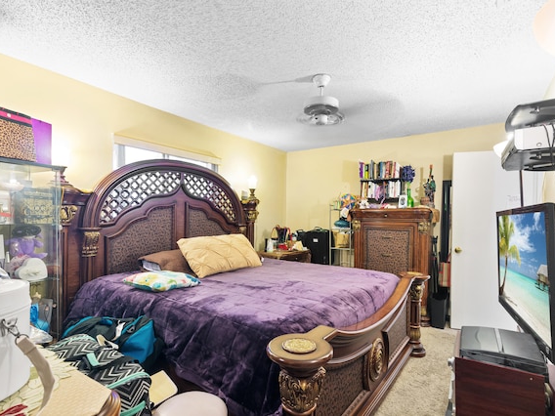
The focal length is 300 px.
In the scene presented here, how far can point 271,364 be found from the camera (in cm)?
123

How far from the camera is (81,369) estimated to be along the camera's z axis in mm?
1144

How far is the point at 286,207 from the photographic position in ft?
17.2

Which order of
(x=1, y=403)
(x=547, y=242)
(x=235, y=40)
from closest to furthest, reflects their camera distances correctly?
(x=1, y=403), (x=547, y=242), (x=235, y=40)

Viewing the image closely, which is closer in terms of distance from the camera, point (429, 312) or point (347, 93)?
point (347, 93)

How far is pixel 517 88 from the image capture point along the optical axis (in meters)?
2.53

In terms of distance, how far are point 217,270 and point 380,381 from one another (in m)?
1.44

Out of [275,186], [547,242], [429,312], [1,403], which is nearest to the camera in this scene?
[1,403]

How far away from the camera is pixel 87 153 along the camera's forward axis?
2709mm

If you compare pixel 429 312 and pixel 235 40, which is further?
pixel 429 312

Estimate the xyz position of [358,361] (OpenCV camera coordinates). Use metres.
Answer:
(0.45, 0.86, 1.68)

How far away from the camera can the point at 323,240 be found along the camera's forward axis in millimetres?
4462

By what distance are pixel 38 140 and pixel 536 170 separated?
315cm

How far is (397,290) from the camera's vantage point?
235cm

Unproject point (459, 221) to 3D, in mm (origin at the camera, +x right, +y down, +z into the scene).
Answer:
(2108, 152, 3454)

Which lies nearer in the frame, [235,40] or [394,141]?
[235,40]

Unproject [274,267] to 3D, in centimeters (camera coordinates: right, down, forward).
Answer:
(-3, 56, 288)

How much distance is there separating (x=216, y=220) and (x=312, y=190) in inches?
78.4

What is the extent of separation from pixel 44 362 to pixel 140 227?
2.43m

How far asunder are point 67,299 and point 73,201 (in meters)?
0.74

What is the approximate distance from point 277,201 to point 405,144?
83.3 inches

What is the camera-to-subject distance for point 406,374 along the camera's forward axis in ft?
7.63

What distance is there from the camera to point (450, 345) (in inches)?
115
